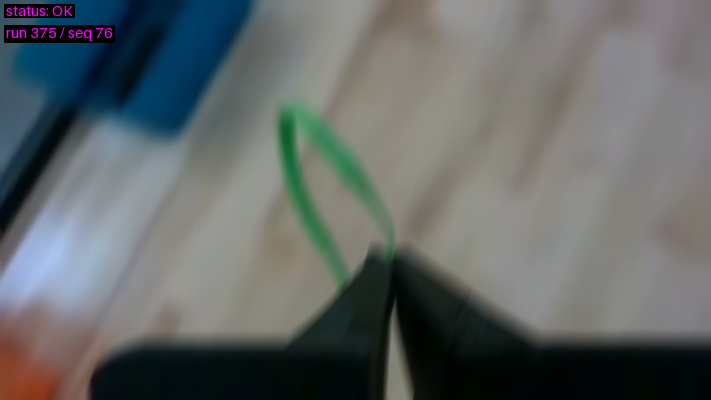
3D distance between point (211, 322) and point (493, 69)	0.305 m
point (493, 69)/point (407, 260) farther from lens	Point (493, 69)
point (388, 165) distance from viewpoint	0.288 m
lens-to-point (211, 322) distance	0.288 m
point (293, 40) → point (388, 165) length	0.147 m
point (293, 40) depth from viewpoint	0.324 m
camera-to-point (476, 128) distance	0.282 m
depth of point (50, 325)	0.311 m
